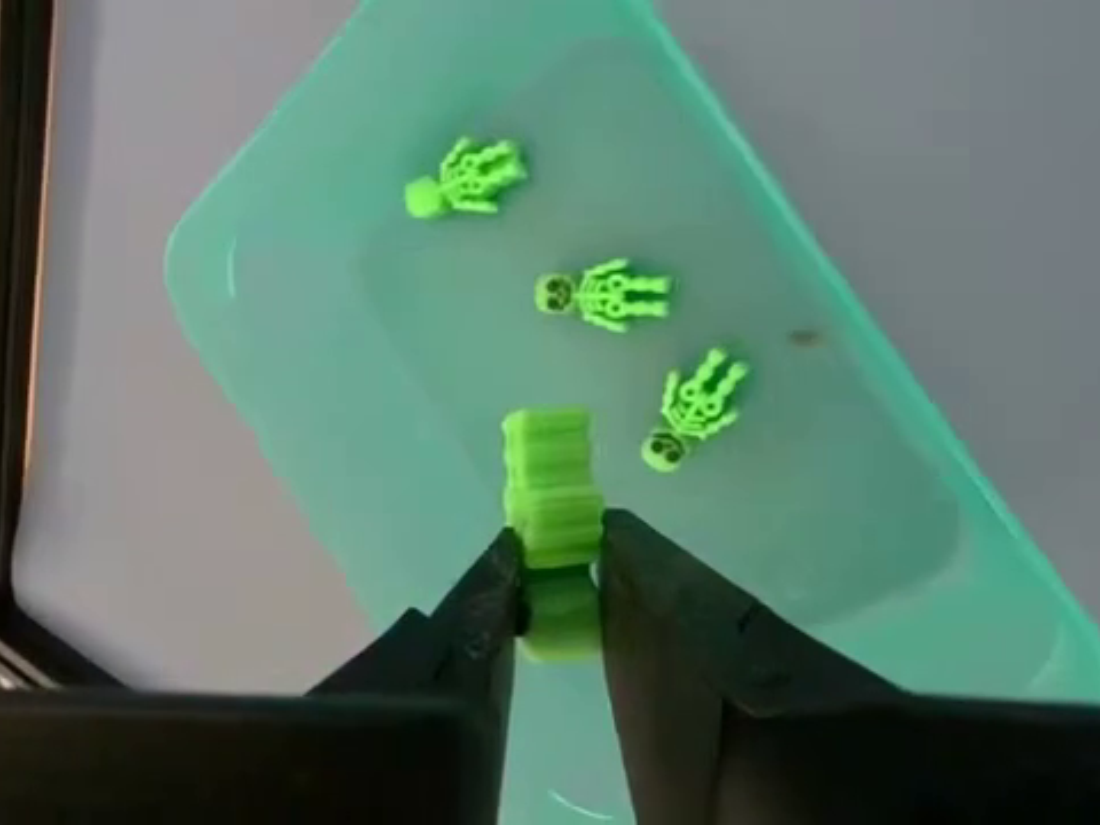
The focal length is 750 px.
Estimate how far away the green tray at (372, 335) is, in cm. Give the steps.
Physical size ≈ 18.2 cm
Edge pixels: (371, 615), (843, 277)
Size in pixels = √((843 - 371)² + (615 - 277)²) = 581 px
Distance from the camera = focal length · physical size / size in pixels = 750 · 18.2 / 581 = 23.5 cm
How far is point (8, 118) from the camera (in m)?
0.277
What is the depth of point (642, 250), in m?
0.197
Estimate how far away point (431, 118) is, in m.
0.209
